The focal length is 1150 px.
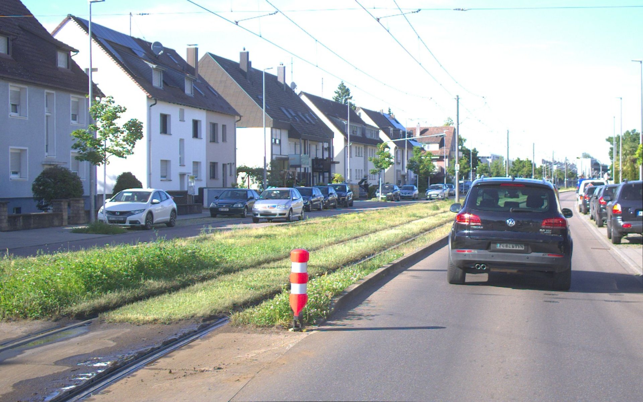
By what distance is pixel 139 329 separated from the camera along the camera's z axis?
38.3 ft

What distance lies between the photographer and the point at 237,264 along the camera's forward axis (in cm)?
1926

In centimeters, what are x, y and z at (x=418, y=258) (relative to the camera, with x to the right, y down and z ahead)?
(192, 118, 2231)

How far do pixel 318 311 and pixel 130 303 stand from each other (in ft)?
8.82

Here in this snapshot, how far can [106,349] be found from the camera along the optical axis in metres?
10.3

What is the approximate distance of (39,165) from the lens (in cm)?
5299

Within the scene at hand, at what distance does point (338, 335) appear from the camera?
37.7ft

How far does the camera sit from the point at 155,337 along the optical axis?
11105 mm

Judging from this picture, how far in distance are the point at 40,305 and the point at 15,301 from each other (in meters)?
0.39

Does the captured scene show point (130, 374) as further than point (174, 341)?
No

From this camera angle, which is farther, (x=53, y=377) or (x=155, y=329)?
(x=155, y=329)

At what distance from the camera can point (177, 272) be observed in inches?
658

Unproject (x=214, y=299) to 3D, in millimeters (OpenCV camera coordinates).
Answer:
(-1295, 1252, 14125)

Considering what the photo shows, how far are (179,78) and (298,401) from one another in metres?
70.0

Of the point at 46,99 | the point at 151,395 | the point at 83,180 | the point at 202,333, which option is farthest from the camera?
the point at 46,99

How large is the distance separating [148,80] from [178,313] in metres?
58.0

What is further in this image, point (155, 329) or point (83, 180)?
point (83, 180)

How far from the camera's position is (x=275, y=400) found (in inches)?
318

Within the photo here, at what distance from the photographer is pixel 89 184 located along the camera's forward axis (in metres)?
49.5

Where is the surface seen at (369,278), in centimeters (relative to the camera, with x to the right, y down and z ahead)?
(75, 121, 1710)

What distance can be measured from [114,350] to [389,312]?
439 cm

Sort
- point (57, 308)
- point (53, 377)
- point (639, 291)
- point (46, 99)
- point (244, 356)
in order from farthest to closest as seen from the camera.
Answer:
point (46, 99) → point (639, 291) → point (57, 308) → point (244, 356) → point (53, 377)

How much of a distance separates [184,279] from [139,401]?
27.6ft
